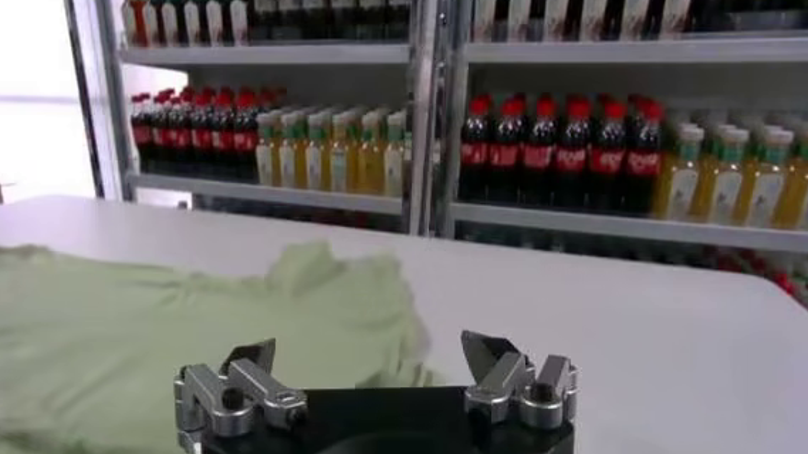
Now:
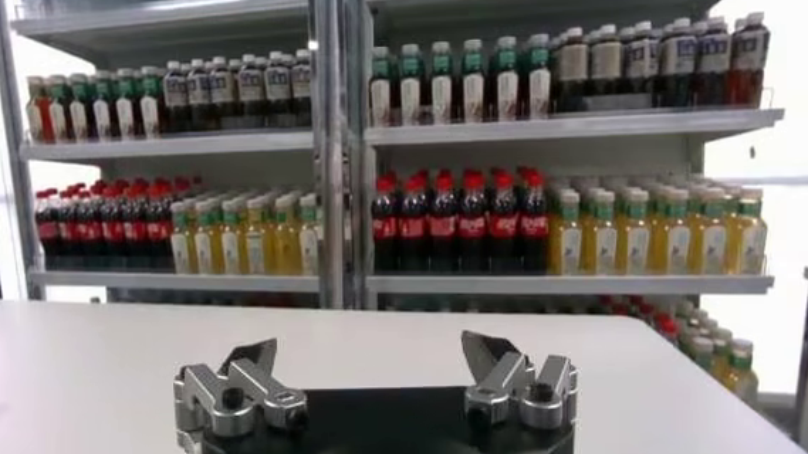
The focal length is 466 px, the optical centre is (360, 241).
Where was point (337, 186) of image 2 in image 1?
[423, 105]
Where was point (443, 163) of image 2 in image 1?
[545, 86]
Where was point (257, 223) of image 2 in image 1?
[342, 140]
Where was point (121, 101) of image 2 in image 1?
[211, 4]
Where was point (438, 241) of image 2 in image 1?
[530, 172]
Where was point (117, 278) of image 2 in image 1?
[204, 186]
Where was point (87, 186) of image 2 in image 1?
[176, 92]
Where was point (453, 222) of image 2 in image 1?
[550, 152]
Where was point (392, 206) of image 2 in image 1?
[485, 131]
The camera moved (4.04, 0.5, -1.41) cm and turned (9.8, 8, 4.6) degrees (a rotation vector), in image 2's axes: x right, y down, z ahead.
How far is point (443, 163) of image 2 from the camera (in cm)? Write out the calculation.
In image 1: (545, 86)
Lens distortion: small
Corrected for the turn = (545, 86) rotated by (-9.8, -8, -4.6) degrees = (458, 165)
Disparity in x = 458 - 443 = 15 px
Pixels from centre = 458 - 360 = 98 px
Depth = (focal length * move right - pixels from centre * move ahead) / disparity = (466 * 4.04 - 98 * (-1.41)) / 15 = (1882.64 - (-138.18)) / 15 = 2020.82 / 15 = 134.7 cm
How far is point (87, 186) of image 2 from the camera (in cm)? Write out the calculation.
In image 1: (176, 92)
Lens distortion: small
Corrected for the turn = (176, 92) rotated by (-9.8, -8, -4.6) degrees = (96, 187)
Disparity in x = 96 - 87 = 9 px, too small to triangulate
Depth by eye ≈ 141.4 cm
